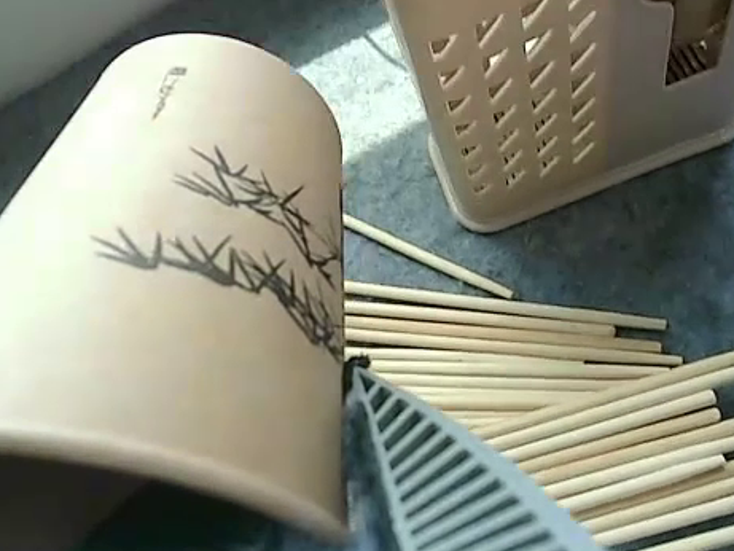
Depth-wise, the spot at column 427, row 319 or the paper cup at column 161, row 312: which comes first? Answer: paper cup at column 161, row 312
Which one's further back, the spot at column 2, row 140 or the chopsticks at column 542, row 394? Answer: spot at column 2, row 140
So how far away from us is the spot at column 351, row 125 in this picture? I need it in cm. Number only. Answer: 39.9
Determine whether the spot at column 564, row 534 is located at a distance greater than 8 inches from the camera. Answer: No
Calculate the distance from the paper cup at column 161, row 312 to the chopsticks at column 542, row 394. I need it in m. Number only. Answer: 0.237
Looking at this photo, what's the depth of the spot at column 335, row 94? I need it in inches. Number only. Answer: 16.2
